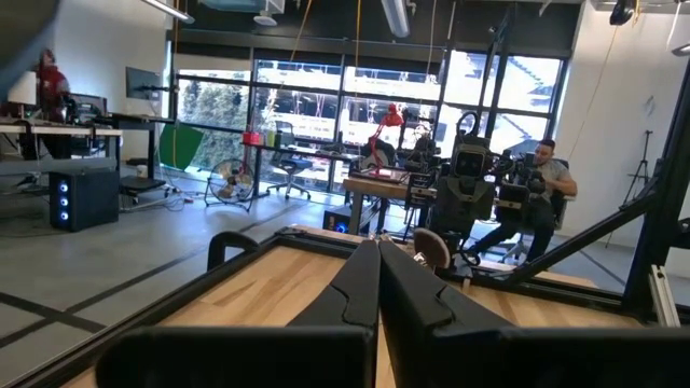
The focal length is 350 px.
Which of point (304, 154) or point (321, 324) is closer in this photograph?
point (321, 324)

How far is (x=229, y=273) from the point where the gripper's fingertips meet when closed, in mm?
585

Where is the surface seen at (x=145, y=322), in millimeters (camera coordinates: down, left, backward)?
(163, 263, -451)

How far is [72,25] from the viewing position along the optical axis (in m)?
3.696

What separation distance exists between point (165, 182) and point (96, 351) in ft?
13.366

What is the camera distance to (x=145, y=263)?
2493 mm

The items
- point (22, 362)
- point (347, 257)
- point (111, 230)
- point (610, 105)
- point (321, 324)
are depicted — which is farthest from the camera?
point (610, 105)

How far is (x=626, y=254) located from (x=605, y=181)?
2.960 feet

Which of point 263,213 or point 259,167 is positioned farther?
point 259,167

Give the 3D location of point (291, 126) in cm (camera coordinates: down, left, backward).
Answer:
(-97.0, 76.1, -479.0)

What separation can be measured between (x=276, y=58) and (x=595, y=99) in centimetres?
395.4

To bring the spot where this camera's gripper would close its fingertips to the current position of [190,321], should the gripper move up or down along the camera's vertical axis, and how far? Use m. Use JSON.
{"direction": "down", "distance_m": 0.154}

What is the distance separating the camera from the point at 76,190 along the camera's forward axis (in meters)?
2.881

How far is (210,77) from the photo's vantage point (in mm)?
5008

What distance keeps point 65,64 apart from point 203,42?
1.865 metres

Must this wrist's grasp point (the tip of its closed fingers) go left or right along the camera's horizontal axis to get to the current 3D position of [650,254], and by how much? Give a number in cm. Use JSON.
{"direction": "right", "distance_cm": 55.5}

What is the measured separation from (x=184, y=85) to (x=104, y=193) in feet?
8.251

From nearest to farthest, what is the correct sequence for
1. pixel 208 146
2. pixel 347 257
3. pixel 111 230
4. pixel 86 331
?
pixel 347 257
pixel 86 331
pixel 111 230
pixel 208 146

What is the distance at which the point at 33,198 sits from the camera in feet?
10.863

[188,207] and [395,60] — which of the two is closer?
[188,207]

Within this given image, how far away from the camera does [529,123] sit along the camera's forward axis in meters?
4.203

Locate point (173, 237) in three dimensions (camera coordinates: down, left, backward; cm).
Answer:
(35.3, 153.1, -305.8)

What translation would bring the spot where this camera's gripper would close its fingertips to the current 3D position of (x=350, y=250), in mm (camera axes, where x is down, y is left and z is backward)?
(102, 2, -686)

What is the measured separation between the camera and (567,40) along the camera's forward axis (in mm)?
4028

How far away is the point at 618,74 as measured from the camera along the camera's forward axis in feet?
12.478

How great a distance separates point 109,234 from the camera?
2.967 m
